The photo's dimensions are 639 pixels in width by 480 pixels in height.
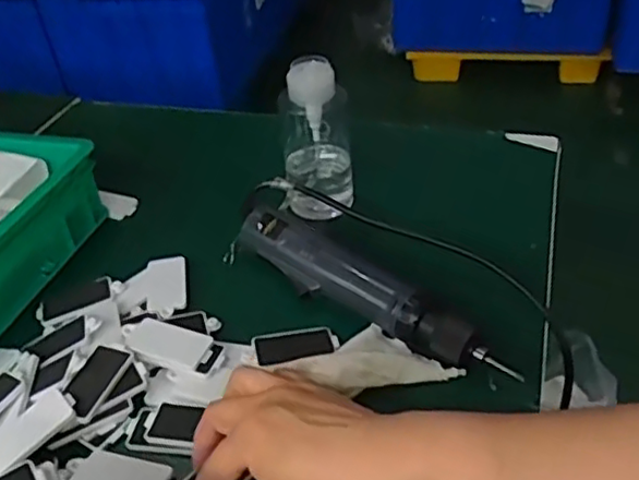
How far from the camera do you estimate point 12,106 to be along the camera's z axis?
0.837 metres

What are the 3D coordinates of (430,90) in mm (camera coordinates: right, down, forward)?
(348, -471, 2135)

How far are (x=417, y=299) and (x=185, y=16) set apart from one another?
4.789 ft

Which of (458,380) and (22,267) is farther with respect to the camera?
(22,267)

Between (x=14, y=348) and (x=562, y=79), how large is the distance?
1.994m

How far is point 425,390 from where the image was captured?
1.541 ft

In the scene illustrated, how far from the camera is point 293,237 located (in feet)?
1.841

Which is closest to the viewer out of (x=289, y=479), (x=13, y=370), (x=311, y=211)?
(x=289, y=479)

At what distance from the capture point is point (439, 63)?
2220mm

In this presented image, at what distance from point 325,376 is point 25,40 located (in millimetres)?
1775

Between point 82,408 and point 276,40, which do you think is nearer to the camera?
point 82,408

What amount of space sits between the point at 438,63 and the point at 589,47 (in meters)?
0.456

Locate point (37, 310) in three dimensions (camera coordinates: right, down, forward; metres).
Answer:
(-0.231, 0.058, 0.558)

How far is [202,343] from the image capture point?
498mm

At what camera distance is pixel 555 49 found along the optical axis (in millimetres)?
2100

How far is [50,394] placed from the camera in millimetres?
459

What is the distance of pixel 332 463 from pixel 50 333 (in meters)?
0.285

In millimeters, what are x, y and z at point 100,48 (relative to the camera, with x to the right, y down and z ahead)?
(-600, -525, 1867)

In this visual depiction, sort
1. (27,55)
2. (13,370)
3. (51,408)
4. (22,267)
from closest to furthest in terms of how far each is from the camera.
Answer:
(51,408)
(13,370)
(22,267)
(27,55)

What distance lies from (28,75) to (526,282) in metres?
1.805

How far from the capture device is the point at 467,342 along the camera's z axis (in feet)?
1.540

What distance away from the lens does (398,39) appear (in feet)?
7.372

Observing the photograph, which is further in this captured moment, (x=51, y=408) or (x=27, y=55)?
(x=27, y=55)
